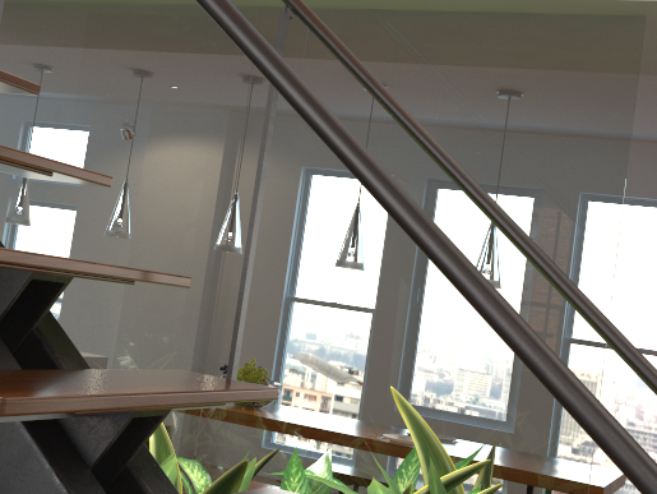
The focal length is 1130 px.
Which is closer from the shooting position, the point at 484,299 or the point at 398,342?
the point at 484,299

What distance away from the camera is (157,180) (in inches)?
147

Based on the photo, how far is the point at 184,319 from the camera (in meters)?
3.66

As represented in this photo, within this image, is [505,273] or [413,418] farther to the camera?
[505,273]

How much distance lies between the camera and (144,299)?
3718 millimetres

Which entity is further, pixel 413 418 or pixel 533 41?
pixel 533 41

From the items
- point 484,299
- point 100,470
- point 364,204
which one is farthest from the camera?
point 364,204

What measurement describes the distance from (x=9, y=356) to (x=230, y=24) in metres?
0.71

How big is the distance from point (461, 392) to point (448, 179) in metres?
0.62

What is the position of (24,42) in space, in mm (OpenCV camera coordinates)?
(-1097, -738, 3998)

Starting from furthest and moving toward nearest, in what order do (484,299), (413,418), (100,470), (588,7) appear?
1. (588,7)
2. (413,418)
3. (100,470)
4. (484,299)

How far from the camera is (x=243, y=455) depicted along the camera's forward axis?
354cm

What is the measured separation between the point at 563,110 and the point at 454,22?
1.41 feet

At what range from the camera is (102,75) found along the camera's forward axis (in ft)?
12.7

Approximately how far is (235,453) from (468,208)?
1.05 metres

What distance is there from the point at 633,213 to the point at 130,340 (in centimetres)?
494

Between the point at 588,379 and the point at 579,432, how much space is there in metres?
0.14

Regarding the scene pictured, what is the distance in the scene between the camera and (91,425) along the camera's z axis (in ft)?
5.15

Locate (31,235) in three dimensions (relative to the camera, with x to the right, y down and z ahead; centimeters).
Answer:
(-104, -4, 390)

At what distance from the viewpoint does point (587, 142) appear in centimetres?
326

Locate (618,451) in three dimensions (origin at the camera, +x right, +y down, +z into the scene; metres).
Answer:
(0.24, 0.17, 0.98)

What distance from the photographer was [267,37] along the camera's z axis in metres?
3.65

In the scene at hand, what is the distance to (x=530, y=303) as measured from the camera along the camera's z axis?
3271mm
